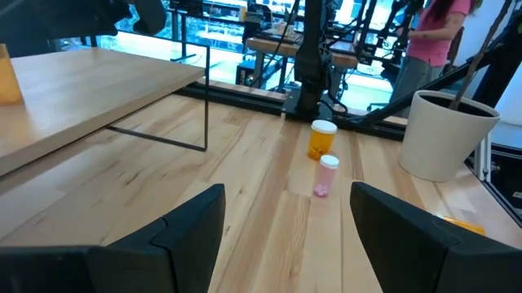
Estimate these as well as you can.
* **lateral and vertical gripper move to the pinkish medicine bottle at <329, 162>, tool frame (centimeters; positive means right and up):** 8.2, -9.0
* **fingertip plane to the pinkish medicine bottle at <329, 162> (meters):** 0.250
